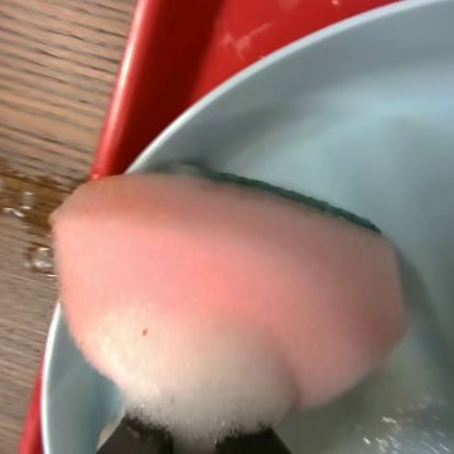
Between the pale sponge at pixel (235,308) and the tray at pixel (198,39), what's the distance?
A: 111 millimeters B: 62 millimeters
B
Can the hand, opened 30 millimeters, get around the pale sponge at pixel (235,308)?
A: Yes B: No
B
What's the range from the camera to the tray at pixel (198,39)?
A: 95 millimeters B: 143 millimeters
A
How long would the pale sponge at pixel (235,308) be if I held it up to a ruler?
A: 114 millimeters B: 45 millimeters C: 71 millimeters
C
